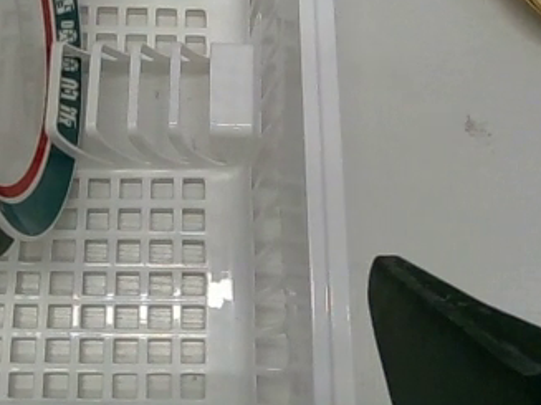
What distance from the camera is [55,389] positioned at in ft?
1.181

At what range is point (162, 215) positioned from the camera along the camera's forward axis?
0.400m

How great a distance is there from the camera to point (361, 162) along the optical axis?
43.4 cm

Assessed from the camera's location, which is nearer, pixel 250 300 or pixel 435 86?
pixel 250 300

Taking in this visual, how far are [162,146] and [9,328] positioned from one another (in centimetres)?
14.4

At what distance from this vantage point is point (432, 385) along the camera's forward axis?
0.375 feet

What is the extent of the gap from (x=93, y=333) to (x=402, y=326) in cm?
28.0

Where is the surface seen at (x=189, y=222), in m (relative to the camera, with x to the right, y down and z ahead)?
(-0.051, 0.012, 0.401)

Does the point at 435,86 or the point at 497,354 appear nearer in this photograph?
the point at 497,354

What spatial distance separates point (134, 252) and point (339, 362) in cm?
17.6

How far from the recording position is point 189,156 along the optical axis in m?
0.401

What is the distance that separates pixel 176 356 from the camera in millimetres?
376

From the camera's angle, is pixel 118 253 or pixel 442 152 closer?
pixel 118 253

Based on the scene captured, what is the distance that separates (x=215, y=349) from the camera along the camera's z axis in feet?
1.254

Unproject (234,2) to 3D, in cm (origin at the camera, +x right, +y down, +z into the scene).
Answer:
(-2.5, -13.5, 43.5)

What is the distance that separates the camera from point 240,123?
1.218ft

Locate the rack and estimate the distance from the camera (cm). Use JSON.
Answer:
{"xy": [316, 118], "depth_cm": 28.0}

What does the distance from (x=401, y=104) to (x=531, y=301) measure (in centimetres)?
15.2
